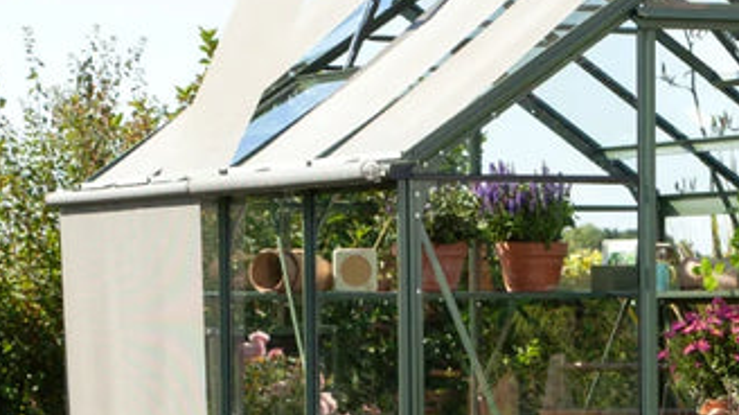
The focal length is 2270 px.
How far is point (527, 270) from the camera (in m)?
7.688
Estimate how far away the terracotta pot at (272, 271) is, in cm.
797.7
